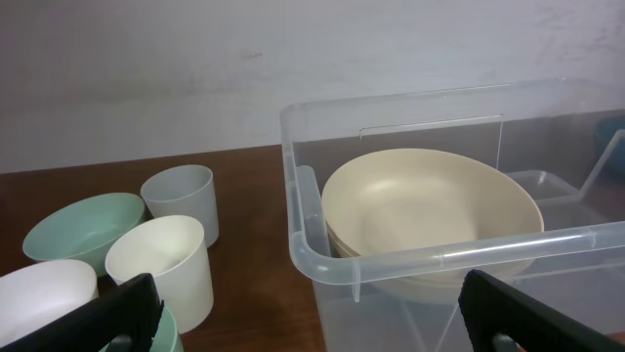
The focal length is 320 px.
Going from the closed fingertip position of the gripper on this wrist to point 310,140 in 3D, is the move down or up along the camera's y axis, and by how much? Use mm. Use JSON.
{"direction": "up", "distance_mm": 78}

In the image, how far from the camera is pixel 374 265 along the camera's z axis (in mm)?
150

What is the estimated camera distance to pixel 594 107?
37.6 centimetres

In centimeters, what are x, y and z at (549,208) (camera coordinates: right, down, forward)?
(29.1, 4.0, 38.8)

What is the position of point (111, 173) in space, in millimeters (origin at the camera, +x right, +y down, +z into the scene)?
(-362, -6, 563)

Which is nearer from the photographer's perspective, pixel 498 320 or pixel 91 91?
pixel 498 320

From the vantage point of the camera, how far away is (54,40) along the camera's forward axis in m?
0.499

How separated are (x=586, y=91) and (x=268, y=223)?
425 mm

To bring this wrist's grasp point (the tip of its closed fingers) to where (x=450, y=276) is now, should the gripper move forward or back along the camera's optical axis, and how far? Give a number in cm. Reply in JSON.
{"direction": "forward", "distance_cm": 7.1}

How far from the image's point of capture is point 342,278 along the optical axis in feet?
0.490

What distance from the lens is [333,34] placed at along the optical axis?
0.535 m

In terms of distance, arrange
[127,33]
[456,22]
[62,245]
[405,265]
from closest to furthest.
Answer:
[405,265] → [62,245] → [127,33] → [456,22]

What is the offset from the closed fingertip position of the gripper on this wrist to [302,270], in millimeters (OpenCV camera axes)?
(-5, 12, 60)

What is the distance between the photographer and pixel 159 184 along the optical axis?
358mm

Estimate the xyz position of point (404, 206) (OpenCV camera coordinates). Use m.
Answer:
(0.106, 0.035, 0.371)

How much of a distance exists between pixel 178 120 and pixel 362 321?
0.512m

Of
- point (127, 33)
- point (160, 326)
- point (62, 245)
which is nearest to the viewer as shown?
point (160, 326)

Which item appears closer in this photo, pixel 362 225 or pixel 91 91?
pixel 362 225

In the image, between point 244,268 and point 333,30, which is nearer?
point 244,268

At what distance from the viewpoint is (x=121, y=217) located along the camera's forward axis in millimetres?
421

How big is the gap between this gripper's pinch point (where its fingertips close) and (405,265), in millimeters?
72

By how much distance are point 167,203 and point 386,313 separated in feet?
0.774

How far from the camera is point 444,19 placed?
54.2 centimetres

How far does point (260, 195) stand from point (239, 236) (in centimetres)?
9.2

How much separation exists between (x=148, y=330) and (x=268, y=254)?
0.273 metres

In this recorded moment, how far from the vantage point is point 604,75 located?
62.4cm

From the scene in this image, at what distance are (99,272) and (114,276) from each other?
0.402 feet
